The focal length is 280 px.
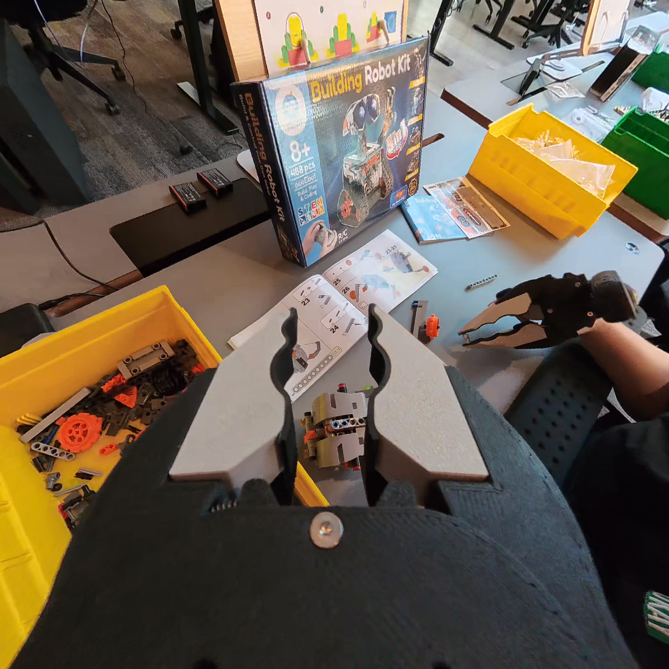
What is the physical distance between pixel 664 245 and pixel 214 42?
2.497 metres

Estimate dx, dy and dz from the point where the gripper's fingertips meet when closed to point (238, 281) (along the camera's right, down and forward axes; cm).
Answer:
(-14.8, -6.9, 28.4)

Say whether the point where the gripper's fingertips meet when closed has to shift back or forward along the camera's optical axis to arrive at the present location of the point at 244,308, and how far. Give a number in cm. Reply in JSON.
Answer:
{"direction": "forward", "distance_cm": 26.5}

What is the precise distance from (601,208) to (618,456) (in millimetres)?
459

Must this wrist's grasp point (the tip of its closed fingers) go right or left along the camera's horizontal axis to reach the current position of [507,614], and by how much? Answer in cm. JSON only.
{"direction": "right", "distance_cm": 2.6}

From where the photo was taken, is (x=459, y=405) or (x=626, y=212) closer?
(x=459, y=405)

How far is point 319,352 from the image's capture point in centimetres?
39.8

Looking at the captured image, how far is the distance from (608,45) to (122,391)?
1804mm

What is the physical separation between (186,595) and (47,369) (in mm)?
344

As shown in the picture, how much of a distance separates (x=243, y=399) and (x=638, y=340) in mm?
579

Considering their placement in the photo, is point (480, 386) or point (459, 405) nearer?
point (459, 405)

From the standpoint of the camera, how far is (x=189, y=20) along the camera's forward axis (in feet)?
4.630

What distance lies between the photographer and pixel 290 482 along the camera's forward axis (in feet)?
0.928

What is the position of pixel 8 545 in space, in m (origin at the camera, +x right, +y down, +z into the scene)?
(-0.255, 0.165, 0.220)

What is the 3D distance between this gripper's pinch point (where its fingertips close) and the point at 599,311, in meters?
0.309

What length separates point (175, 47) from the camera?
204.6 centimetres

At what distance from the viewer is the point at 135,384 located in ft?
1.084

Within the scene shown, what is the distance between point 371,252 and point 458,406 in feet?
1.521

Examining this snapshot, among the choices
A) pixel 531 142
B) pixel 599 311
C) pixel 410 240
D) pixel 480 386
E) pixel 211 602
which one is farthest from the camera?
pixel 531 142

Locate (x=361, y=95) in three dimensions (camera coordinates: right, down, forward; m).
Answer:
(0.035, -0.317, 0.373)

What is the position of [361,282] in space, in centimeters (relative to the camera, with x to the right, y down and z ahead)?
(4.5, -8.6, 46.4)

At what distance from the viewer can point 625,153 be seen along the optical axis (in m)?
0.729

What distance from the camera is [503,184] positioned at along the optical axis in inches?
25.01

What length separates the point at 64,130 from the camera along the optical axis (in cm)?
131.5

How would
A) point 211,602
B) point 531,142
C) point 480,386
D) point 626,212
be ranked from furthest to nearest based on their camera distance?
point 626,212, point 531,142, point 480,386, point 211,602

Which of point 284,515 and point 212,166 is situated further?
point 212,166

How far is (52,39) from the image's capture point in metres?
1.808
